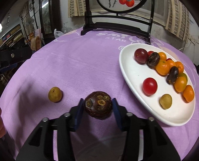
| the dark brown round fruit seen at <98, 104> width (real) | 3.9cm |
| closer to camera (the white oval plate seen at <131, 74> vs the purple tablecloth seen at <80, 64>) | the white oval plate |
